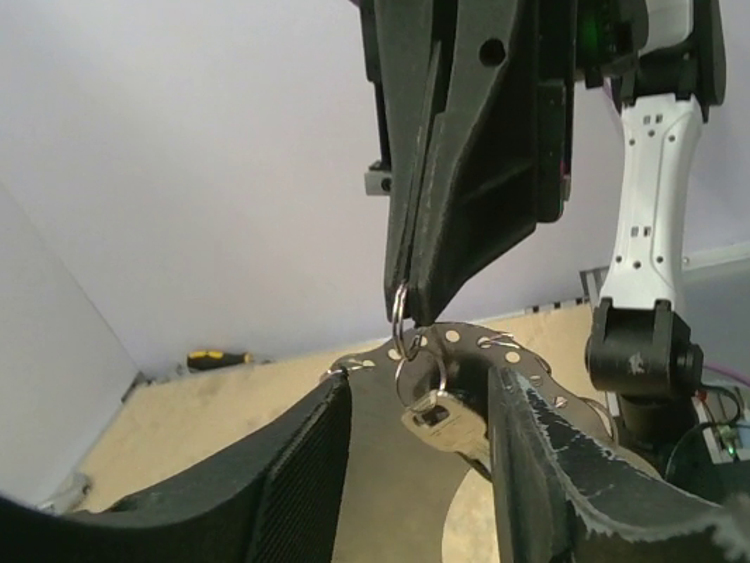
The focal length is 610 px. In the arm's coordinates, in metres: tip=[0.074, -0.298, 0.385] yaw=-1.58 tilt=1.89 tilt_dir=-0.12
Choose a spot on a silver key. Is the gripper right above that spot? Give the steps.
Silver key: pixel (439, 420)
Going straight down, the gripper lands at: (439, 407)
Error right in the picture: about -0.003 m
Error up in the picture: about 0.005 m (as if seen from straight overhead; perspective puts the point's pixel below the landing spot)
Picture right, in the arm's axes = (cos(yaw), sin(yaw)) = (cos(-1.58), sin(-1.58)) = (-0.009, -1.000)
Picture up, in the arm's axes = (-sin(yaw), cos(yaw)) = (1.000, -0.009)
Move = error right * picture right + error up * picture up = -0.003 * (-0.009, -1.000) + 0.005 * (1.000, -0.009) = (0.005, 0.003) m
Target = tip + move = (0.074, -0.298) + (0.005, 0.003) = (0.079, -0.295) m
Distance to move = sqrt(0.005^2 + 0.003^2) = 0.006 m
Lined up (within 0.02 m)? 0.006 < 0.02, so yes
